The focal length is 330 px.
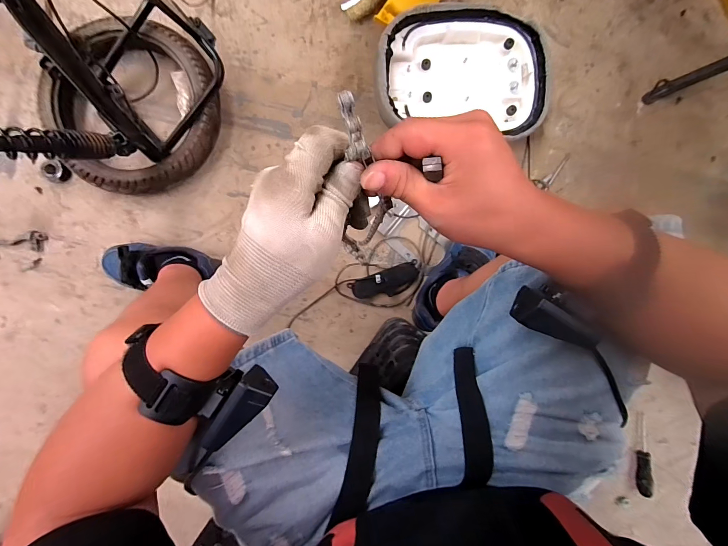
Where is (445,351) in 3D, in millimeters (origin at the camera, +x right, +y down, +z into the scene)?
(117, 113, 467)

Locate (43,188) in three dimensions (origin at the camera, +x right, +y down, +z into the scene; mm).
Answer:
(-763, -202, 779)

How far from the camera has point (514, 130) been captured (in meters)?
0.733

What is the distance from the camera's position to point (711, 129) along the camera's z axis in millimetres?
897

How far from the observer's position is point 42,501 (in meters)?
0.218

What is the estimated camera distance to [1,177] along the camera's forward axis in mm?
783

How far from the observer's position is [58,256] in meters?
0.780

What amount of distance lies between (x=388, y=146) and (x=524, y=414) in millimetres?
328

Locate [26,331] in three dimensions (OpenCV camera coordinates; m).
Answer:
(-0.812, 0.141, 0.788)

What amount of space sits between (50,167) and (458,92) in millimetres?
958

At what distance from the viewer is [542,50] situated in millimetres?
735

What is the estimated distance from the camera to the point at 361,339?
2.702ft

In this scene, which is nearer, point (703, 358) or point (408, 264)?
point (703, 358)

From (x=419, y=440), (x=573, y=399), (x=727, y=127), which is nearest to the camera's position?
(x=573, y=399)

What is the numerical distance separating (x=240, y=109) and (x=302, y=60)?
0.632 feet

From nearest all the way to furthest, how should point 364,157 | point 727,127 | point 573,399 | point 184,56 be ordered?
1. point 364,157
2. point 573,399
3. point 184,56
4. point 727,127

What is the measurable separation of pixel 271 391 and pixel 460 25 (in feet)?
2.734

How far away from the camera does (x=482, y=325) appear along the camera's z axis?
15.81 inches

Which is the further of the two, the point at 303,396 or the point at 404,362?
the point at 404,362

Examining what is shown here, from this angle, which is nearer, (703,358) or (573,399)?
(703,358)

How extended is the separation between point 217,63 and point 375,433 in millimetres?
761

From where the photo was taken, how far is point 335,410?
1.388ft

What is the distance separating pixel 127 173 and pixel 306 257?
731 mm
